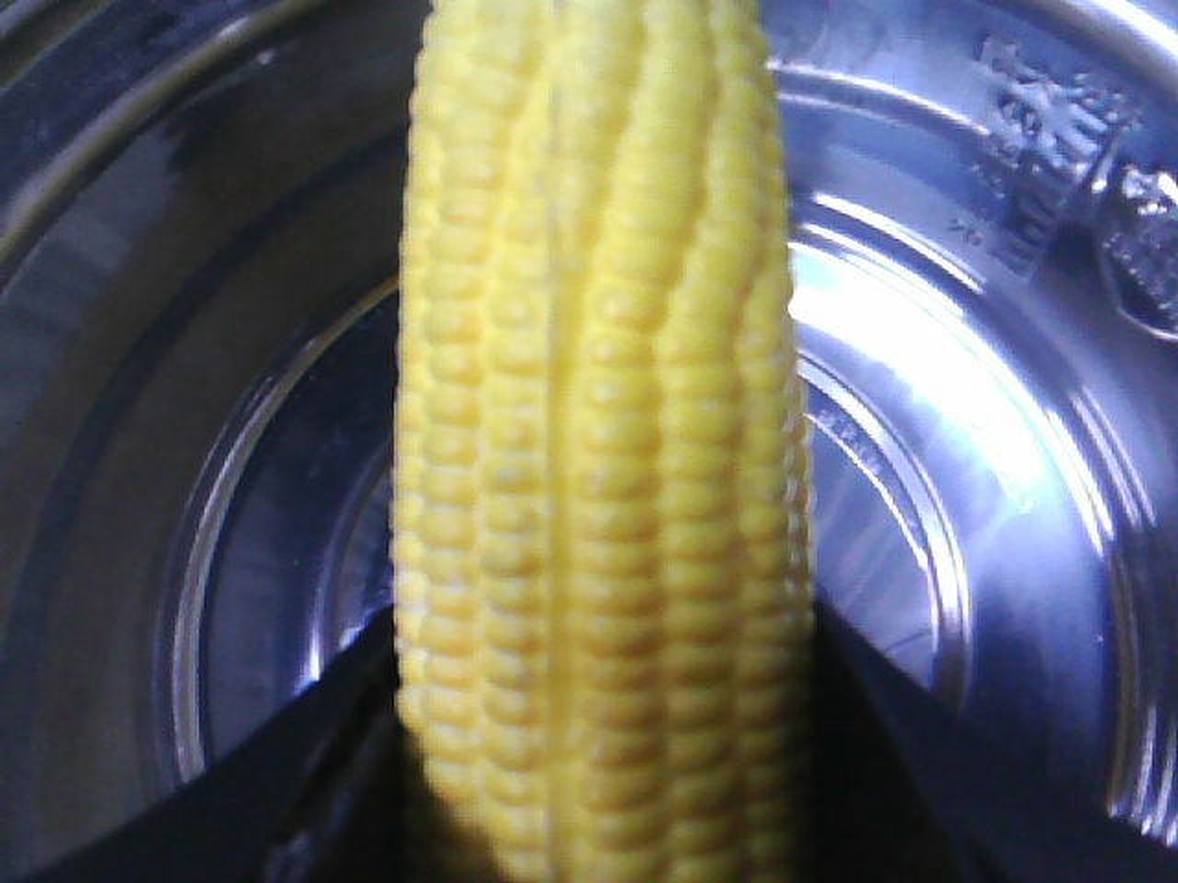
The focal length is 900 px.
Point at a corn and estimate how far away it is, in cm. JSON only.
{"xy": [599, 458], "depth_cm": 8.3}
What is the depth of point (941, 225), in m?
0.164
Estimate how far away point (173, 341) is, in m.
0.172
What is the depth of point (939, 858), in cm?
6.4
